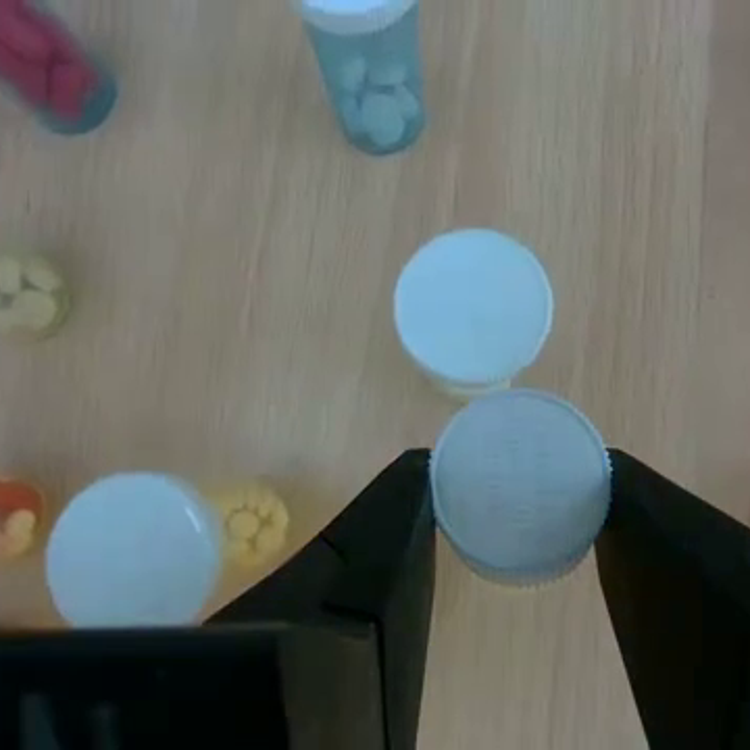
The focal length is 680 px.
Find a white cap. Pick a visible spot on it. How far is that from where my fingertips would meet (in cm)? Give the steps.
Where the fingertips would meet: pixel (529, 485), depth: about 10.9 cm
White cap: pixel (132, 544), depth: about 10.4 cm
Forward = object depth - fingertip depth = 10.4 - 10.9 = -0.5 cm
Right of the fingertips: about -6.2 cm
Down from the fingertips: about 0.9 cm
Total distance = sqrt(forward^2 + right^2 + down^2) = sqrt((-0.5)^2 + (-6.2)^2 + 0.9^2) = 6.3 cm
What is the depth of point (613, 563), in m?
0.100
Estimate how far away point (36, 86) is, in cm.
15.7
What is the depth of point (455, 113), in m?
0.179
